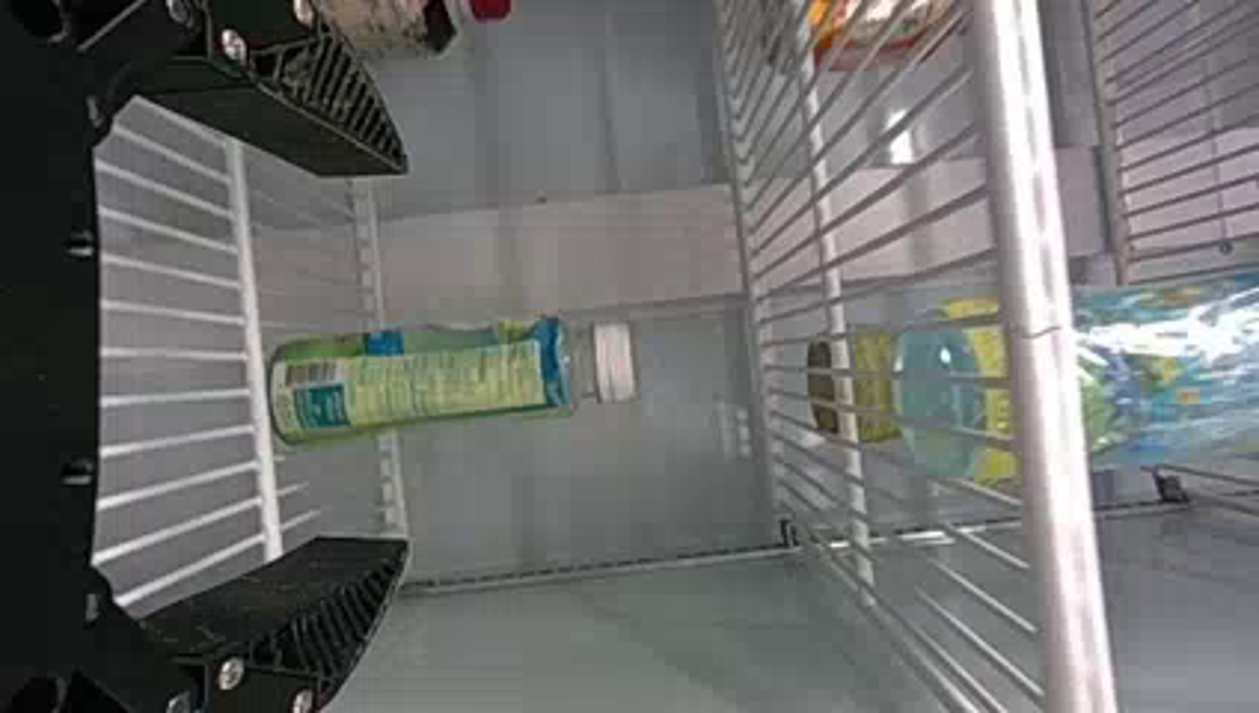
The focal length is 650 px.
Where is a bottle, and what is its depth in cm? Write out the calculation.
Position in the image: (429, 384)
Opposite edges: (272, 395), (632, 354)
Apparent span = sqrt((632 - 272)^2 + (395 - 354)^2) = 362 px
Actual span ≈ 17.5 cm
Distance from the camera = focal length * actual span / apparent span = 650 * 17.5 / 362 = 31.4 cm
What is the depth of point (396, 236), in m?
0.484
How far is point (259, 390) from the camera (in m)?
0.303
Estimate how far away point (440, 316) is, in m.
0.485
